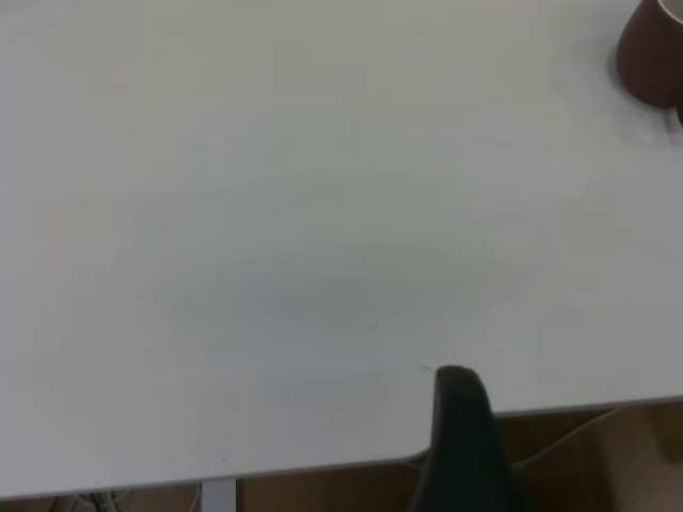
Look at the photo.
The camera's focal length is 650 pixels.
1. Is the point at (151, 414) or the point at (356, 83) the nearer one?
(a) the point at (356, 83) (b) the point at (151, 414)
b
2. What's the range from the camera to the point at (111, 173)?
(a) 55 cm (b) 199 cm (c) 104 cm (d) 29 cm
a
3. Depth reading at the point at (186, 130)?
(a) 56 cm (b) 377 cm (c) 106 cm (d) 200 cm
a
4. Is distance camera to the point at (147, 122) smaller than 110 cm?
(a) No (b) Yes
b
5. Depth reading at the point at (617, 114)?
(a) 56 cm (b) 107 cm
a
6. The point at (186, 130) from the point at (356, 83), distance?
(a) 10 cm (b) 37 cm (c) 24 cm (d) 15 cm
d
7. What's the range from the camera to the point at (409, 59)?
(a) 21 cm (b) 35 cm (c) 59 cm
c
